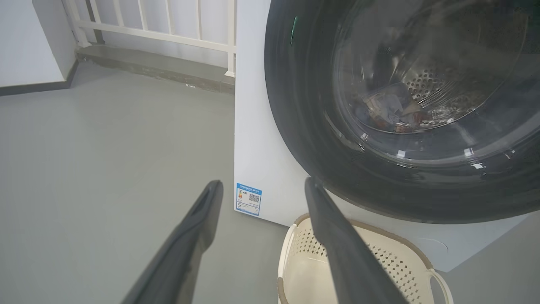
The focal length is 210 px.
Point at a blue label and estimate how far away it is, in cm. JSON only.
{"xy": [249, 198], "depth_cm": 51.6}
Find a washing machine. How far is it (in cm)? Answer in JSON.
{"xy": [261, 139], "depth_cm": 40.1}
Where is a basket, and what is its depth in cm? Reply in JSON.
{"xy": [397, 270], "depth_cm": 42.6}
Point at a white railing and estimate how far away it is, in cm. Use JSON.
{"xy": [171, 35], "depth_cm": 101.4}
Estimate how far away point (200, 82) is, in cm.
107.8
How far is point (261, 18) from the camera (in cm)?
28.5
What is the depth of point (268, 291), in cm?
43.2
